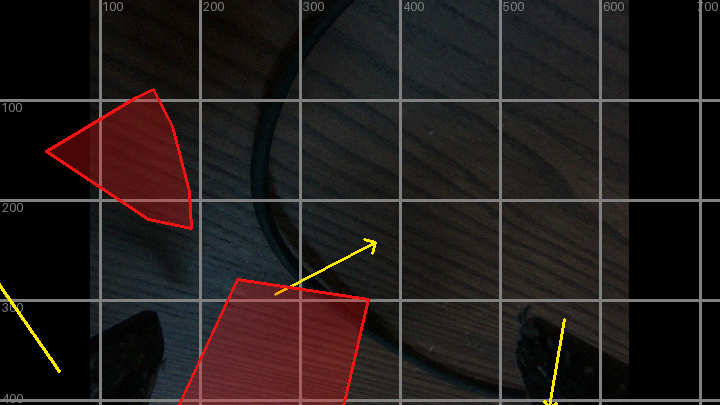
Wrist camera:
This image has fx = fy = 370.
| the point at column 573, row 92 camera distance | 0.100 metres |
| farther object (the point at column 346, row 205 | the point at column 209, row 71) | The point at column 346, row 205 |
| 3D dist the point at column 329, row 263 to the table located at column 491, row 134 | 0.060 metres |
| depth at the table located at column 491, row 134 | 0.102 metres |
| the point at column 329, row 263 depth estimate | 0.113 metres |
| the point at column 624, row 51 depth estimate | 0.097 metres |
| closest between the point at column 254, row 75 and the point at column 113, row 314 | The point at column 254, row 75 |
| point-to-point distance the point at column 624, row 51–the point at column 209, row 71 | 0.104 metres |
